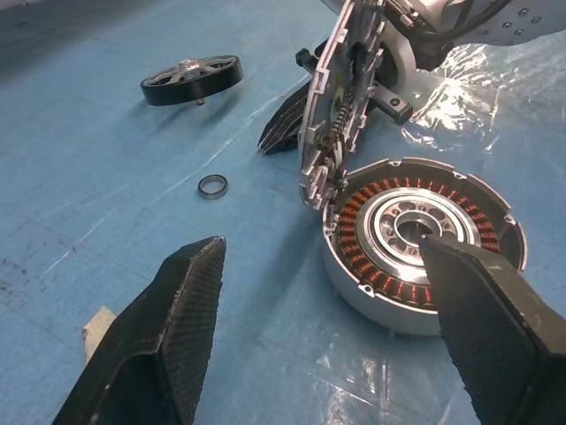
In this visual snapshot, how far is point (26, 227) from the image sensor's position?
0.222 metres

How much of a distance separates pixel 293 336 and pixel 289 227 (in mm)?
66

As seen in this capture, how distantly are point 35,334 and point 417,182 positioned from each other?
217 mm

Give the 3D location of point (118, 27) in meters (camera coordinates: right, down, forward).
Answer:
(-0.208, -0.234, 0.425)

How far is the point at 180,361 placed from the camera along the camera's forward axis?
0.068 m

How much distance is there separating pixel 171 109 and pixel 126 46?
0.156 m

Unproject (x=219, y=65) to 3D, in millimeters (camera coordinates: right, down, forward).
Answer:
(-54, -124, 286)

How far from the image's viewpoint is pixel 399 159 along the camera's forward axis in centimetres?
19.6

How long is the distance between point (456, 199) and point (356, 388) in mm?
108

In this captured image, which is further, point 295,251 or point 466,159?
point 466,159

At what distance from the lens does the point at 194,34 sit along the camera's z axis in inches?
15.60

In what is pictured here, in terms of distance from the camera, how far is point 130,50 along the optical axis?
14.97 inches

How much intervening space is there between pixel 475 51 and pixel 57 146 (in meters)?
0.389

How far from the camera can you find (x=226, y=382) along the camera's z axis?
0.154 m

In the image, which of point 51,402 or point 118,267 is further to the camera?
point 118,267

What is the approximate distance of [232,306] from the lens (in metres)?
0.178

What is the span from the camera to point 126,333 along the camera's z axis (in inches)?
2.48

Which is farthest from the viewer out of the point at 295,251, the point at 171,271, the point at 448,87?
the point at 448,87

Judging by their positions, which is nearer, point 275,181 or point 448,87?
point 275,181

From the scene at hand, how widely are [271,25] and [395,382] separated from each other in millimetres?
390

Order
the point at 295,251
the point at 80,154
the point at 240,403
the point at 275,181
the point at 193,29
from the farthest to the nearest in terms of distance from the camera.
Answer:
the point at 193,29 → the point at 80,154 → the point at 275,181 → the point at 295,251 → the point at 240,403

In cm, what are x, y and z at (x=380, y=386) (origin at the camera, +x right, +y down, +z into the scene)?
(4.1, 7.5, 15.0)

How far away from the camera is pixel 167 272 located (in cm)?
7.7
